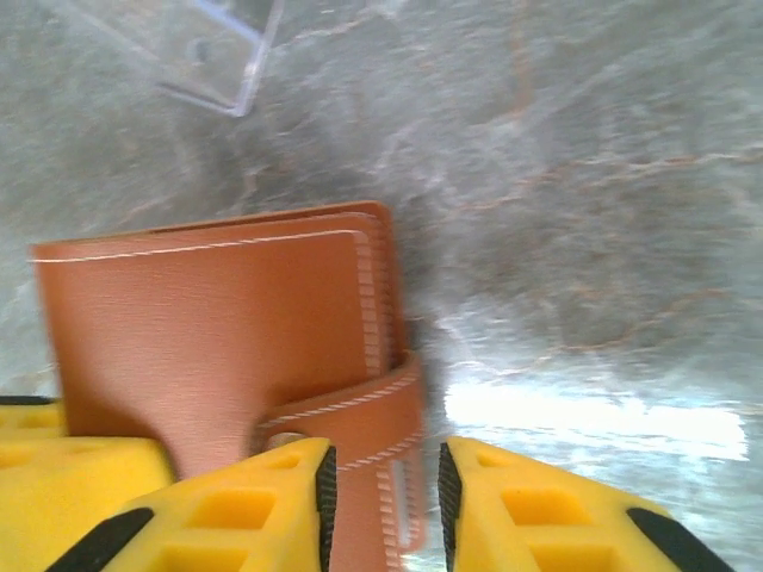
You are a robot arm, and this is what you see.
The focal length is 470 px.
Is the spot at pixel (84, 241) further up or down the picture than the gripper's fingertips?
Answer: up
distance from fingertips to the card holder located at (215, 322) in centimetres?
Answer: approximately 4.8 centimetres
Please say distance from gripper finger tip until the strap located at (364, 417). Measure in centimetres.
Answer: approximately 1.5 centimetres
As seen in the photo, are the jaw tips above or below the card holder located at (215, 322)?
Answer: below
